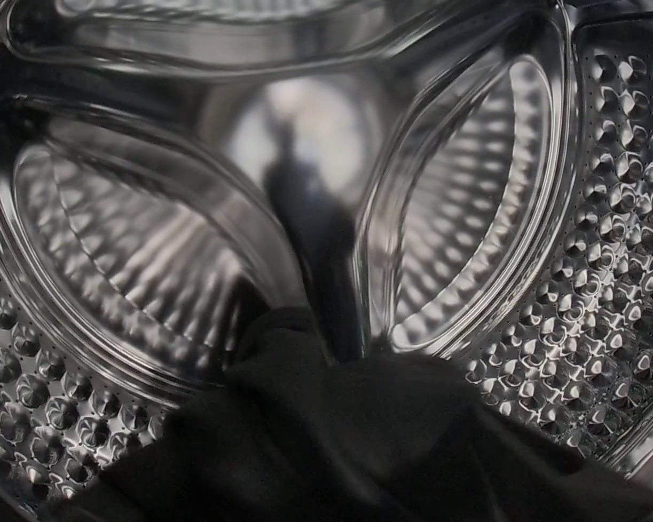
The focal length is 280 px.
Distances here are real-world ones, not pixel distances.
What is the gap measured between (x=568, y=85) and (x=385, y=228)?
0.744 ft

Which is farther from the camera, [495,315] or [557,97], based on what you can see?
[495,315]

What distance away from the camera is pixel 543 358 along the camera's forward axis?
20.4 centimetres

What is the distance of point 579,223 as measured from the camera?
0.663 ft

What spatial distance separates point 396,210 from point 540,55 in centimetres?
19.2

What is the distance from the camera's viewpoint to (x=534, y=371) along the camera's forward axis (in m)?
0.207

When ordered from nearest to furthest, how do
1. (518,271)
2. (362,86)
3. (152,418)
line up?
1. (362,86)
2. (152,418)
3. (518,271)

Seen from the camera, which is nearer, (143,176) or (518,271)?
(143,176)

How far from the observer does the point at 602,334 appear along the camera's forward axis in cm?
16.6

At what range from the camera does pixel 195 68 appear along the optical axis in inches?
4.75

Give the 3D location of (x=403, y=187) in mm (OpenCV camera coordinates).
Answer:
(48, -46, 166)

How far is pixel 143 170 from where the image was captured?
13.9cm

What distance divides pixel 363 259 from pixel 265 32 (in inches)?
5.58

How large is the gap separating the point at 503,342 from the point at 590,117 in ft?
0.775

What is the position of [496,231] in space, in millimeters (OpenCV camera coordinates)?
(161, -28, 235)

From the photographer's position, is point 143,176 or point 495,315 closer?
point 143,176

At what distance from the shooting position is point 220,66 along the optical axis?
0.123 metres

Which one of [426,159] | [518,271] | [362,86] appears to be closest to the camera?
[362,86]

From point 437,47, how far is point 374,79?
0.168 ft

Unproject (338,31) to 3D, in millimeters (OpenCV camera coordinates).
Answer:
(4, -121, 121)

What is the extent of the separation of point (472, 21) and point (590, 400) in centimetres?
30.8

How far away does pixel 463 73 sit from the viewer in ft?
0.483

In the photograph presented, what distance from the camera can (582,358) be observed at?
0.174 meters
